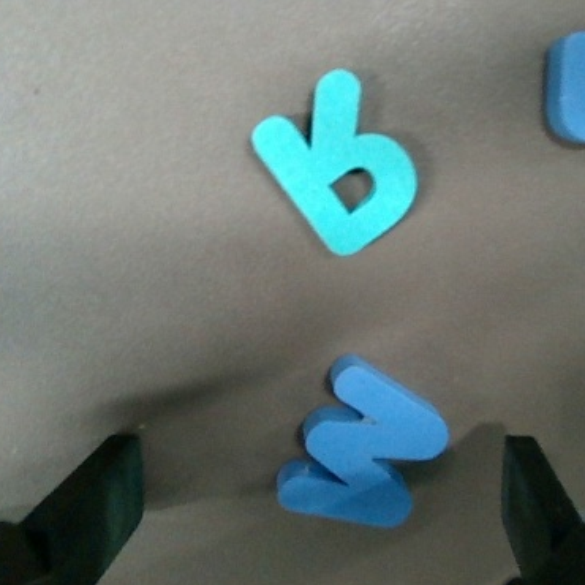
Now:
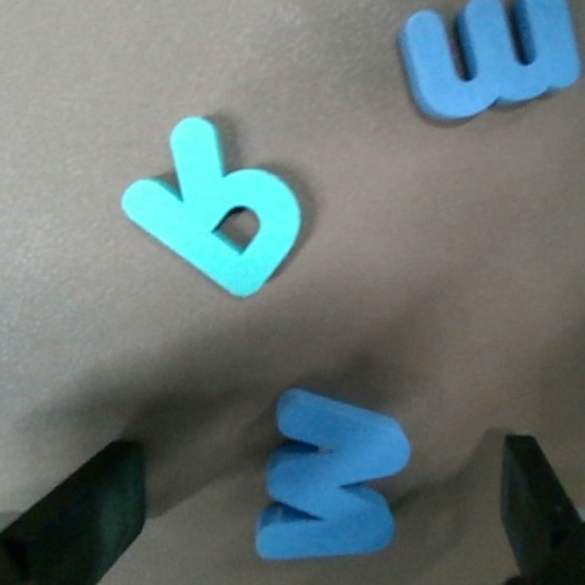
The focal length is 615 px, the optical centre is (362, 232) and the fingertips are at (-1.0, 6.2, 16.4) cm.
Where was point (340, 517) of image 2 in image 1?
[365, 487]
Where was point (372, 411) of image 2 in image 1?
[418, 395]
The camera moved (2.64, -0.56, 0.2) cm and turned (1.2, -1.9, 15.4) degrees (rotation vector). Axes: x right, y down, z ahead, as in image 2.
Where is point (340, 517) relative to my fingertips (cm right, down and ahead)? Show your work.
Match in image 1: (365, 487)
Lens distortion: small
Without the rotation = (365, 487) rotated by (-1.2, 1.9, -15.4) degrees = (455, 490)
Parallax in x = 455 - 340 = 115 px
Pixels from centre = 455 - 362 = 93 px
Depth = (focal length * move right - pixels from centre * move ahead) / parallax = (615 * 2.64 - 93 * 0.2) / 115 = (1623.6 - 18.6) / 115 = 1605 / 115 = 14.0 cm
Right of the camera = (x - centre x) * depth / focal length = (340 - 362) * 14.0 / 615 = -0.5 cm
Down from the camera = (y - centre y) * depth / focal length = (517 - 232) * 14.0 / 615 = 6.5 cm
From the fingertips = (right, down, depth) - fingertips = (-0.5, 6.5, 14.0) - (-1.0, 6.2, 16.4) = (0.5, 0.3, -2.4) cm
Is that point where the fingertips would close? maybe
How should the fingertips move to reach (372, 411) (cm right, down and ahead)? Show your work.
Match in image 1: (418, 395)
Lens distortion: small
Without the rotation = (418, 395) rotated by (-1.2, 1.9, -15.4) degrees = (482, 386)
Parallax in x = 482 - 372 = 110 px
Pixels from centre = 482 - 362 = 120 px
Depth = (focal length * move right - pixels from centre * move ahead) / parallax = (615 * 2.64 - 120 * 0.2) / 110 = (1623.6 - 24) / 110 = 1599.6 / 110 = 14.5 cm
Right of the camera = (x - centre x) * depth / focal length = (372 - 362) * 14.5 / 615 = 0.2 cm
Down from the camera = (y - centre y) * depth / focal length = (411 - 232) * 14.5 / 615 = 4.2 cm
From the fingertips = (right, down, depth) - fingertips = (0.2, 4.2, 14.5) - (-1.0, 6.2, 16.4) = (1.2, -2.0, -1.9) cm
Is that point where the fingertips would close? no
